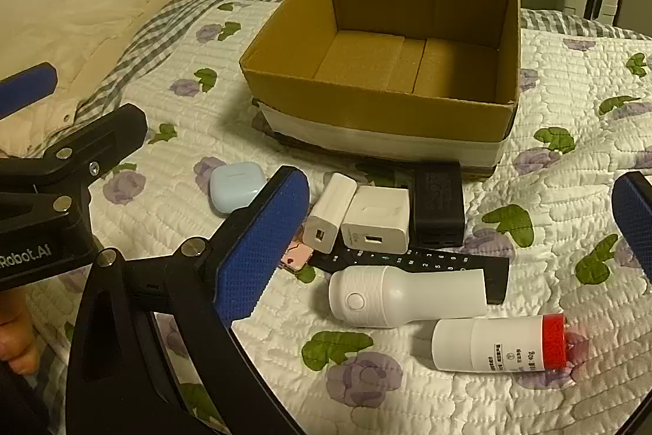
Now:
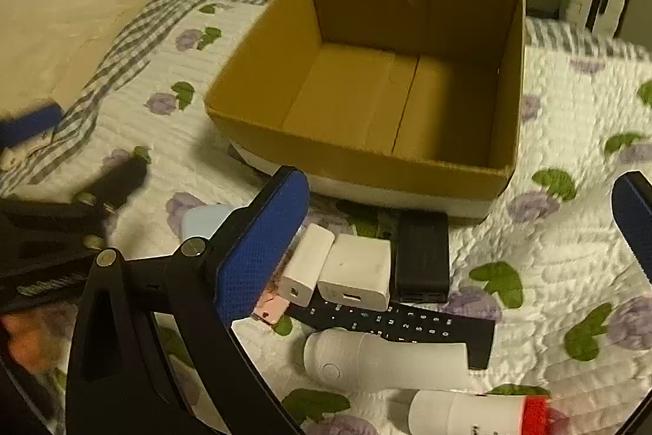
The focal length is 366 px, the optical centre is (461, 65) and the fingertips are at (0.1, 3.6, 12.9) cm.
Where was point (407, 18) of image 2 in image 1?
[415, 2]
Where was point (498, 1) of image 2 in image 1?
out of view
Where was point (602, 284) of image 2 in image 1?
[606, 221]
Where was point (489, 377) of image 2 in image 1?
[506, 311]
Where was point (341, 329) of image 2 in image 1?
[364, 265]
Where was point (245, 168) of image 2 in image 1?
[268, 138]
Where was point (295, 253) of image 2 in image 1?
[320, 199]
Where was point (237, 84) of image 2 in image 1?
[267, 52]
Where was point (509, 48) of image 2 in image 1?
[507, 24]
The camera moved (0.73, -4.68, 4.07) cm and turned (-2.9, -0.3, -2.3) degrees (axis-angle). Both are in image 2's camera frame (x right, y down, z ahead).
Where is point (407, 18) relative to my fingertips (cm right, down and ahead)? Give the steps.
Match in image 1: (415, 2)
Lens distortion: small
Corrected for the turn = (415, 2) rotated by (2.9, 0.3, 2.3) degrees = (419, -19)
Parallax in y = -19 - 18 = -37 px
Pixels from centre = -19 - 65 = -84 px
Depth = (focal length · move down - pixels from centre · move ahead) / parallax = (366 · (-4.68) - (-84) · 4.07) / (-37) = (-1712.88 - (-341.88)) / (-37) = -1371 / (-37) = 37.1 cm
Right of the camera ≈ -5.6 cm
Down from the camera ≈ -4.9 cm
Offset = (right, down, depth) - fingertips = (-5.6, -4.9, 37.1) - (0.1, 3.6, 12.9) = (-5.7, -8.5, 24.2) cm
Would closing now pinch that exact spot? no
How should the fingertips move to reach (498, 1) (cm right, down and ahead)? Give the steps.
Match in image 1: out of view, so can't triangulate
Depth by eye ≈ 33.6 cm
Right of the camera = (x - centre x) · depth / focal length = (498 - 461) · 33.6 / 366 = 3.4 cm
Down from the camera = (y - centre y) · depth / focal length = (1 - 65) · 33.6 / 366 = -5.9 cm
Offset = (right, down, depth) - fingertips = (3.4, -5.9, 33.6) - (0.1, 3.6, 12.9) = (3.3, -9.5, 20.7) cm
Would closing now pinch that exact spot? no
